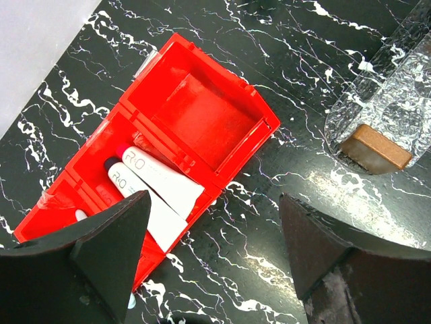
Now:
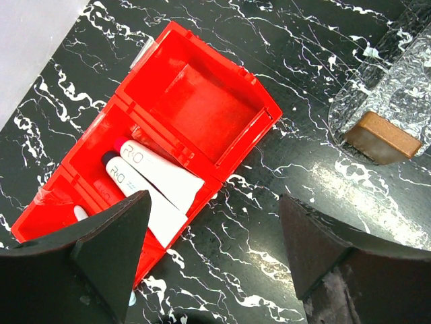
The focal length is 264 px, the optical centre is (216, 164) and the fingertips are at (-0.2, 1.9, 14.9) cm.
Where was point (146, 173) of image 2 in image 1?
[147, 179]
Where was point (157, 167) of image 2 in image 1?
[158, 174]
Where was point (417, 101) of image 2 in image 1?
[409, 114]
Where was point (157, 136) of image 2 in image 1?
[159, 143]
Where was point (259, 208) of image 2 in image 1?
[257, 214]
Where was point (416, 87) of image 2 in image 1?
[408, 101]
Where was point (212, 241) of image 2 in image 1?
[211, 246]
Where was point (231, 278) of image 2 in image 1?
[229, 282]
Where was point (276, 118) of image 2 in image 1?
[274, 128]
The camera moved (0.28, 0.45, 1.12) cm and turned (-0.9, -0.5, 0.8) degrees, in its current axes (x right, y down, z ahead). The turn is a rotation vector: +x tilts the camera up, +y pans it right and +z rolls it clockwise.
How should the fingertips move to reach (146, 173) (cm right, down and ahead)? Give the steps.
Match in image 1: (147, 179)
Lens distortion: small
Corrected for the turn = (147, 179) rotated by (0.9, 0.5, -0.8) degrees = (150, 176)
Disparity in x = 150 − 146 = 4 px, too small to triangulate
Depth ≈ 36.1 cm
Right of the camera = (x − centre x) × depth / focal length = (146 − 216) × 36.1 / 264 = -9.6 cm
Down from the camera = (y − centre y) × depth / focal length = (173 − 164) × 36.1 / 264 = 1.2 cm
From the fingertips = (right, down, depth) − fingertips = (-9.6, 1.2, 36.1) − (-0.2, 1.9, 14.9) = (-9.4, -0.7, 21.2) cm
If I closed now, would that point be between the fingertips? no
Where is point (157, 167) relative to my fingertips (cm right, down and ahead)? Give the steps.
Match in image 1: (158, 174)
Lens distortion: small
Corrected for the turn = (158, 174) rotated by (0.9, 0.5, -0.8) degrees = (161, 171)
Disparity in x = 161 − 157 = 4 px, too small to triangulate
Depth ≈ 35.3 cm
Right of the camera = (x − centre x) × depth / focal length = (157 − 216) × 35.3 / 264 = -7.9 cm
Down from the camera = (y − centre y) × depth / focal length = (167 − 164) × 35.3 / 264 = 0.4 cm
From the fingertips = (right, down, depth) − fingertips = (-7.9, 0.4, 35.3) − (-0.2, 1.9, 14.9) = (-7.7, -1.5, 20.4) cm
If I closed now, would that point be between the fingertips? no
